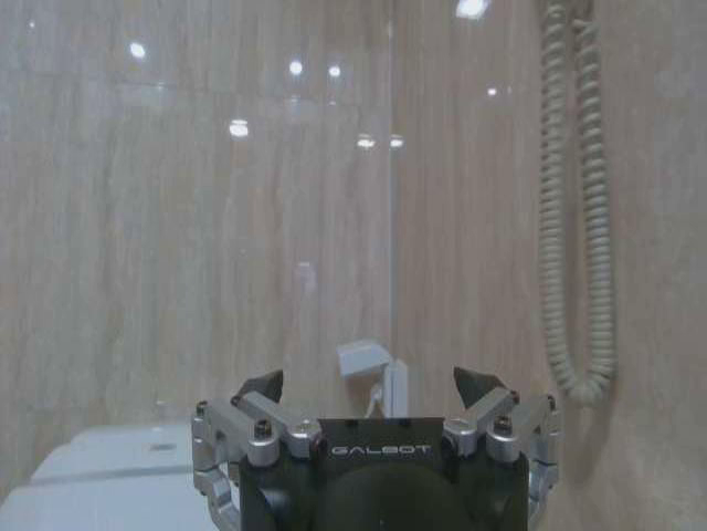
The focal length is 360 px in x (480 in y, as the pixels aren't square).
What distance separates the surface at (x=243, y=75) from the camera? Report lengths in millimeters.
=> About 929 mm.
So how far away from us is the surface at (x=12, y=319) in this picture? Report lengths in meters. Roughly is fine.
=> About 0.84 m.
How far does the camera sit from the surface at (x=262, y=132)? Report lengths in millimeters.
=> About 953 mm.
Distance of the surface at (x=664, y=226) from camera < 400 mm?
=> Yes.
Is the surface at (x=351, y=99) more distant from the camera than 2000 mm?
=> No.
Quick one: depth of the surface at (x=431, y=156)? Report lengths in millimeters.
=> About 706 mm.
